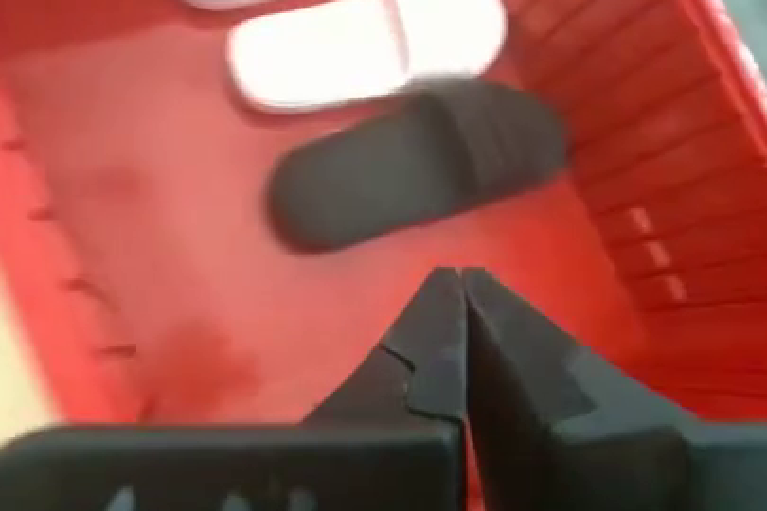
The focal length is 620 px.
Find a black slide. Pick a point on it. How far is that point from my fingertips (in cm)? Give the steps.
Where the fingertips would meet: at (469, 304), depth ≈ 10.9 cm
Black slide: at (470, 144), depth ≈ 49.2 cm
Ahead = object depth - fingertip depth = 49.2 - 10.9 = 38.3 cm
Right of the fingertips ≈ 3.8 cm
Down from the fingertips ≈ -6.2 cm
Total distance = √(ahead² + right² + down²) = √(38.3² + 3.8² + (-6.2)²) = 39.0 cm
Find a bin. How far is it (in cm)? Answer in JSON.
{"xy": [680, 252], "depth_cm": 50.0}
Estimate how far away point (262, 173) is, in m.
0.49
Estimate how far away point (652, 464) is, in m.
0.04
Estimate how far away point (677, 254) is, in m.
0.51
